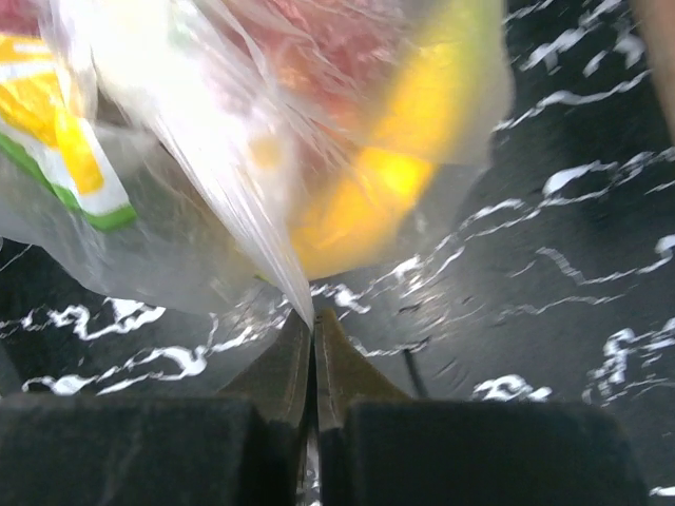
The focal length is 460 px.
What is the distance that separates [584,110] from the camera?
0.26 m

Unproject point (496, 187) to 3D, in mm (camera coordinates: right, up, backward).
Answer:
(89, 37, -260)

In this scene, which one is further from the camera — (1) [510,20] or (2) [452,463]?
(1) [510,20]

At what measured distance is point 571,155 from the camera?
26.0 centimetres

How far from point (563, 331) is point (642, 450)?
88mm

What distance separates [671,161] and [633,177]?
0.02m

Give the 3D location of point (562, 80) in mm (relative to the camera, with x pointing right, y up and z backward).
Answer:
(124, 95, -256)

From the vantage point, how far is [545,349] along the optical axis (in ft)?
0.88

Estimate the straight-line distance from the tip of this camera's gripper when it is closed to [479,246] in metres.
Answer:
0.15

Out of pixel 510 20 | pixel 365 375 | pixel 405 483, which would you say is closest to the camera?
pixel 405 483

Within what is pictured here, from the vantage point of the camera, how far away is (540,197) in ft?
0.86

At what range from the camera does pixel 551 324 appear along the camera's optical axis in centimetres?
26.7

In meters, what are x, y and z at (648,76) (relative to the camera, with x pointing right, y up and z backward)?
(0.171, 0.097, -0.256)

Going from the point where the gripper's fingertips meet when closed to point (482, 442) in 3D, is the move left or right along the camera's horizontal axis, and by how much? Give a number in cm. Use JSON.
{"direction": "right", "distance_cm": 1.8}

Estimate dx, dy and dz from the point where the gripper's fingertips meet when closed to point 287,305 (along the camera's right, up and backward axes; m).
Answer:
(-0.022, -0.010, -0.115)

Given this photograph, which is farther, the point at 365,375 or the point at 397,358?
the point at 397,358

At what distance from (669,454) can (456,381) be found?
135mm

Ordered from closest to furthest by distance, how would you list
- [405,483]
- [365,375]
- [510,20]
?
[405,483] → [365,375] → [510,20]

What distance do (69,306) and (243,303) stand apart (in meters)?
0.10

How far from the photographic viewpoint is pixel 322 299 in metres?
0.26

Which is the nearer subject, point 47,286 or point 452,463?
point 452,463

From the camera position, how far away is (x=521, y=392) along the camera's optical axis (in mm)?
270

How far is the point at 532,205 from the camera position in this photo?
261 millimetres

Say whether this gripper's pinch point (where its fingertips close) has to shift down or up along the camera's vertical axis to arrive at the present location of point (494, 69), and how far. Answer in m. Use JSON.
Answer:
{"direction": "up", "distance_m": 0.122}

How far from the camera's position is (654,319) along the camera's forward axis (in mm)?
268

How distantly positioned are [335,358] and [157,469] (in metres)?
0.07

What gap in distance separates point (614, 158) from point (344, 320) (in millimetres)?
177
